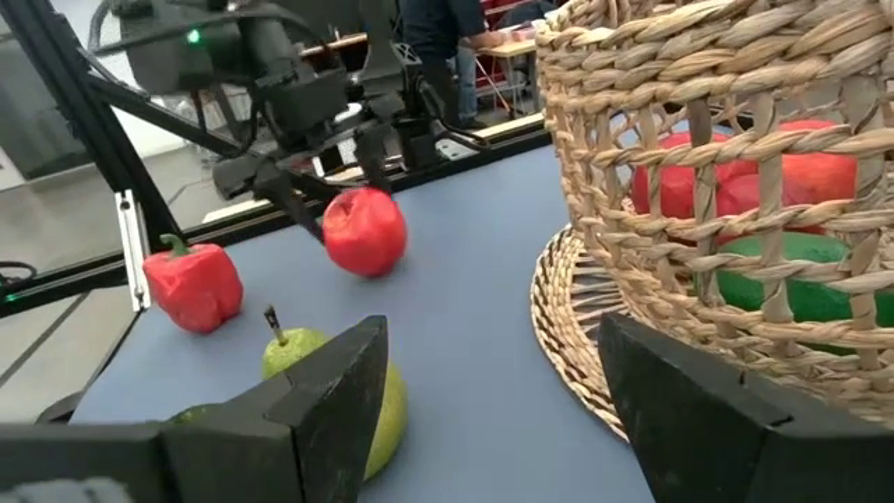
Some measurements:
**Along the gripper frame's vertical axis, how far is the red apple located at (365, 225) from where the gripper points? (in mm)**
down 57

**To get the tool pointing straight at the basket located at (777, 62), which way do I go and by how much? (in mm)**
right 88; up 62

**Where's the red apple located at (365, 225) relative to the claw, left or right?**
left

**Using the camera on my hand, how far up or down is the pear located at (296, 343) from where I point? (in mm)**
down 57

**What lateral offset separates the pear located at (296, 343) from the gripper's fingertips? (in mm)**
left 82

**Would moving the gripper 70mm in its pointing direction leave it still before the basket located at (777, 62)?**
no

